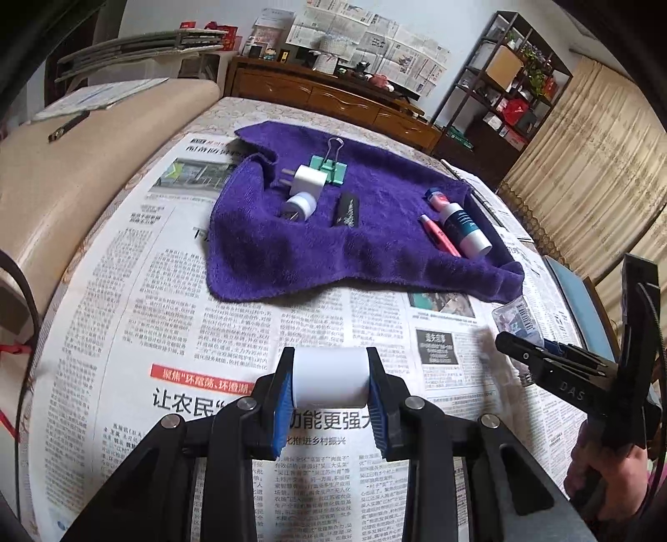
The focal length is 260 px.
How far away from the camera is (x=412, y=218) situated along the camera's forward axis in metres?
0.283

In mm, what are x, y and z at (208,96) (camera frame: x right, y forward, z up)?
(-209, 311, 335)

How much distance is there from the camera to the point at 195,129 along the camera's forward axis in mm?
272

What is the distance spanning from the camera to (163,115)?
0.692 feet

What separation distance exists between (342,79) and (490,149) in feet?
5.291

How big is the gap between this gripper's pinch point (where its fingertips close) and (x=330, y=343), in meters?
0.031

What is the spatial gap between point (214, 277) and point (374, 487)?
16.3 cm

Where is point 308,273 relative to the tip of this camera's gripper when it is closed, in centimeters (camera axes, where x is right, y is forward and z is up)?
(-1.3, 2.4, 4.5)

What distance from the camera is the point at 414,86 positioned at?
1.531 metres

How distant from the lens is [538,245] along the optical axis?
1867 mm

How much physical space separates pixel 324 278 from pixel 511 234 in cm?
46.6

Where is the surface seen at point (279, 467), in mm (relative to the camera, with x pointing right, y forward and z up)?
(-26, 108, -92)

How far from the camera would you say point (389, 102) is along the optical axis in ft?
5.272

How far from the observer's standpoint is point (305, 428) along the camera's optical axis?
0.125 metres

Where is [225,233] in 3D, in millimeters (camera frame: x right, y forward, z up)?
(-68, 155, 37)

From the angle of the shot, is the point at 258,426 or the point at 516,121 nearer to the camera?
the point at 258,426

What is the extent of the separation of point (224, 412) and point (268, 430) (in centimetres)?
1.5

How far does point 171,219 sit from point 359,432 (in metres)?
0.204

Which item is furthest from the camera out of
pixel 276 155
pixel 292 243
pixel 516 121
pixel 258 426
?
pixel 516 121

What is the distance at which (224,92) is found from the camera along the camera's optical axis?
138.6 centimetres

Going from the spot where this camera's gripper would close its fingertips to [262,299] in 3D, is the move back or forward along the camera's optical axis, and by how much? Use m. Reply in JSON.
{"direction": "forward", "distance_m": 0.032}

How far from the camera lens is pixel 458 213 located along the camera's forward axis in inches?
10.87

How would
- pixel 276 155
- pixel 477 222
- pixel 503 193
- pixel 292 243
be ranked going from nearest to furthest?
pixel 292 243 < pixel 276 155 < pixel 477 222 < pixel 503 193

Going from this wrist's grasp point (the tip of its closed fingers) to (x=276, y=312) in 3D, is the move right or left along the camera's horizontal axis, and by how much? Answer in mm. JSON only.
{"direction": "left", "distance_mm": 33}

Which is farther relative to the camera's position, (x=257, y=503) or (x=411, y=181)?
(x=411, y=181)

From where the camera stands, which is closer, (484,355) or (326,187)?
(484,355)

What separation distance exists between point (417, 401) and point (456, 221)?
0.873 ft
